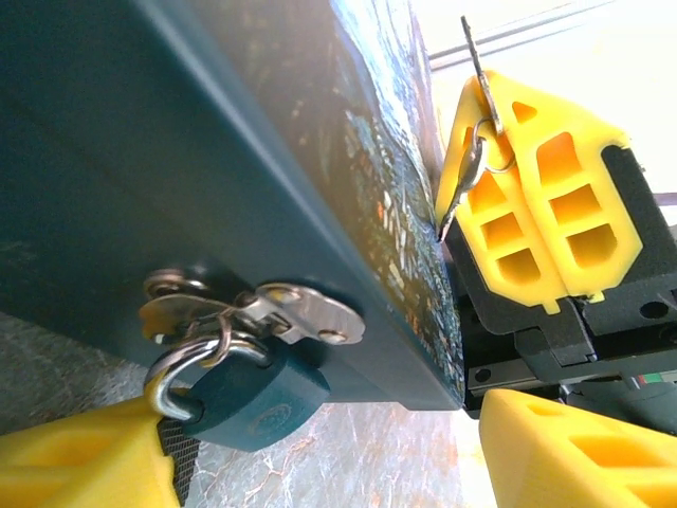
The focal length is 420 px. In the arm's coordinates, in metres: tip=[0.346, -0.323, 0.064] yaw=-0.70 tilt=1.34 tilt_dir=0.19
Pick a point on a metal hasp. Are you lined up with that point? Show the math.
Metal hasp: at (291, 315)
Where the gripper would land if lowered straight down: (338, 409)
Gap right in the picture ≈ -0.039 m
Gap up in the picture ≈ 0.011 m
Picture right, in the arm's axes = (cos(yaw), sin(yaw)) = (cos(-0.70), sin(-0.70)) = (0.765, -0.644)
Picture up, in the arm's axes = (-sin(yaw), cos(yaw)) = (0.644, 0.765)
Move = gap right * picture right + gap up * picture up = -0.039 * (0.765, -0.644) + 0.011 * (0.644, 0.765) = (-0.023, 0.034) m
New position = tip + move = (0.346, -0.323) + (-0.023, 0.034) = (0.323, -0.289) m
Length of the move = sqrt((-0.023)^2 + 0.034^2) = 0.041 m
Lined up (within 0.02 m)? 0.041 >= 0.02, so no
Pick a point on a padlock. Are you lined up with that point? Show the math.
Padlock: at (254, 402)
Where the gripper would land if lowered straight down: (338, 409)
Gap right in the picture ≈ -0.021 m
Gap up in the picture ≈ 0.000 m
Picture right, in the arm's axes = (cos(yaw), sin(yaw)) = (cos(-0.70), sin(-0.70)) = (0.765, -0.644)
Picture up, in the arm's axes = (-sin(yaw), cos(yaw)) = (0.644, 0.765)
Move = gap right * picture right + gap up * picture up = -0.021 * (0.765, -0.644) + 0.000 * (0.644, 0.765) = (-0.016, 0.014) m
New position = tip + move = (0.346, -0.323) + (-0.016, 0.014) = (0.330, -0.309) m
Length of the move = sqrt((-0.016)^2 + 0.014^2) = 0.021 m
Lined up (within 0.02 m)? 0.021 >= 0.02, so no
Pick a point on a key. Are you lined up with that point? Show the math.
Key: at (462, 185)
Where the gripper would land if lowered straight down: (338, 409)
Gap right in the picture ≈ 0.007 m
Gap up in the picture ≈ 0.055 m
Picture right, in the arm's axes = (cos(yaw), sin(yaw)) = (cos(-0.70), sin(-0.70)) = (0.765, -0.644)
Picture up, in the arm's axes = (-sin(yaw), cos(yaw)) = (0.644, 0.765)
Move = gap right * picture right + gap up * picture up = 0.007 * (0.765, -0.644) + 0.055 * (0.644, 0.765) = (0.041, 0.038) m
New position = tip + move = (0.346, -0.323) + (0.041, 0.038) = (0.387, -0.285) m
Length of the move = sqrt(0.041^2 + 0.038^2) = 0.056 m
Lined up (within 0.02 m)? 0.056 >= 0.02, so no
